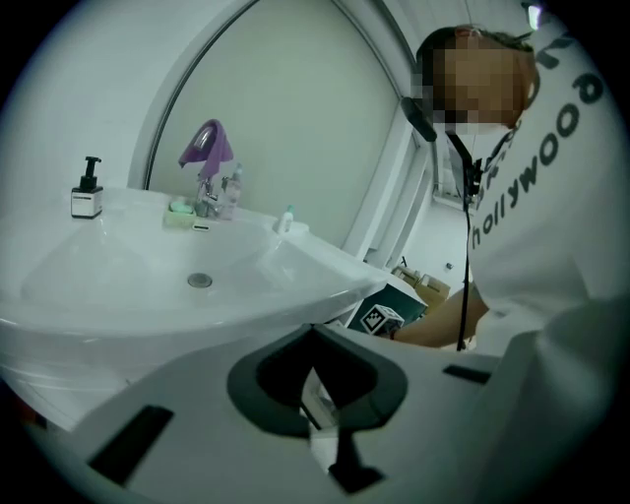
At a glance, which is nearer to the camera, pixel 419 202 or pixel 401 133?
pixel 401 133

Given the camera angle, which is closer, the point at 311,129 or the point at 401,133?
the point at 311,129

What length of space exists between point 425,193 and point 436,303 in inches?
75.30

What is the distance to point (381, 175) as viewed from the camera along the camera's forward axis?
1255 mm

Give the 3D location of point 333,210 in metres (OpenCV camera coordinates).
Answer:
(0.164, -0.333, 1.167)

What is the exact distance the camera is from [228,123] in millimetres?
472

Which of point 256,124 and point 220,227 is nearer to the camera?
point 220,227

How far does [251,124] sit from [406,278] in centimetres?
290.5

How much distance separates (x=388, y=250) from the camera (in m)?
2.049

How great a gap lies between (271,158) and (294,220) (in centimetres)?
41.1

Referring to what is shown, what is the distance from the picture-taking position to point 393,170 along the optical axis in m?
1.210

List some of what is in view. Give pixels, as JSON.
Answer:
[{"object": "black-topped dispenser", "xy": [87, 190]}]

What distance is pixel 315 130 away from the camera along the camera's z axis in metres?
0.740

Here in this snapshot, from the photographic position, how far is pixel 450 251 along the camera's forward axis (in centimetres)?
272.1

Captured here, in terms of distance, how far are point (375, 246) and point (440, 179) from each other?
2156mm

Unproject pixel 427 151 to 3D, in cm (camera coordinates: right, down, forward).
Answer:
(168.6, -147.6, 161.1)

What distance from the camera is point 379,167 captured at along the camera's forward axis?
1.261m

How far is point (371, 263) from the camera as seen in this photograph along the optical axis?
220.5 cm
